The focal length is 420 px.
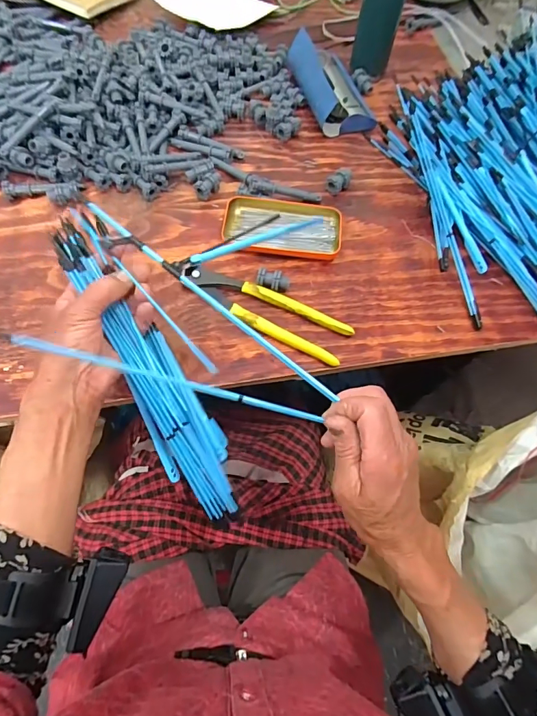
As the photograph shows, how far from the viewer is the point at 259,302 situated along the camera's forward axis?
492mm

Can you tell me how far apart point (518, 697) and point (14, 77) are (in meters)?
0.896

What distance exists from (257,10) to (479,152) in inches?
19.83

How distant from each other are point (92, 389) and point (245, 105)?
1.667 ft

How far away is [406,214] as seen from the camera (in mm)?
567

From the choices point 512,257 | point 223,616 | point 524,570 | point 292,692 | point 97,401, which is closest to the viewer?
point 292,692

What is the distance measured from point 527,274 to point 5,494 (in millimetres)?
584

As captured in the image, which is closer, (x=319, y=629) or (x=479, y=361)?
(x=319, y=629)

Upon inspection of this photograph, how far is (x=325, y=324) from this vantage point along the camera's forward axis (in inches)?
18.89

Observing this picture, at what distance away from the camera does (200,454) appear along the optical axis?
0.418m

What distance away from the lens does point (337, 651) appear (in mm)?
485

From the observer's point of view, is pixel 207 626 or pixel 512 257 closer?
pixel 207 626

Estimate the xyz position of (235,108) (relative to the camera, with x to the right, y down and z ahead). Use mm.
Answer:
(-49, -374, 629)

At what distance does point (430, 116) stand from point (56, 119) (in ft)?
1.679

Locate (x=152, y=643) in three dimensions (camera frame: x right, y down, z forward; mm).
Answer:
(-126, 308, 453)

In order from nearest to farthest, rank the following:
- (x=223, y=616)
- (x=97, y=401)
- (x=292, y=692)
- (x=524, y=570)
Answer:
(x=292, y=692) < (x=97, y=401) < (x=223, y=616) < (x=524, y=570)

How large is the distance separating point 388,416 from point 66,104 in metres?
0.586

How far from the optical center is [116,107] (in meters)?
0.592

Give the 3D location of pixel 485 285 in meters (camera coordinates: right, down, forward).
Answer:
(0.272, -0.091, 0.525)

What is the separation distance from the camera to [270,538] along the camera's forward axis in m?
0.557

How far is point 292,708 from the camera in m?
0.273

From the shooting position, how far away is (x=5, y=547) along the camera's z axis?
29.9 cm
